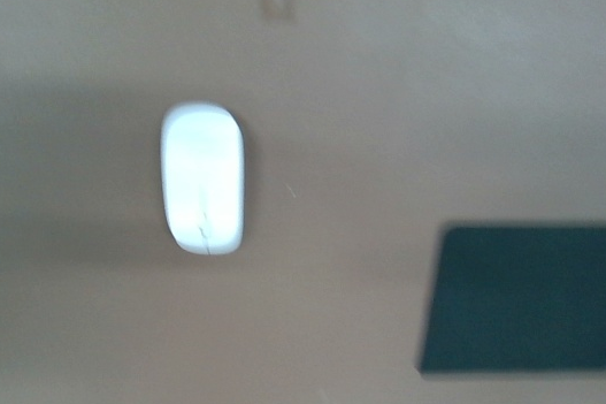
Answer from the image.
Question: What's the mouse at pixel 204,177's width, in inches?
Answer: 2.5 in

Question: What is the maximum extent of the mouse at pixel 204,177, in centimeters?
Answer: 12.3 cm

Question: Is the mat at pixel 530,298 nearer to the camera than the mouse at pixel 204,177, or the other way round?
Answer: The mouse

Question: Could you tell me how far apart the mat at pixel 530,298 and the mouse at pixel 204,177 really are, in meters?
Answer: 0.317 m

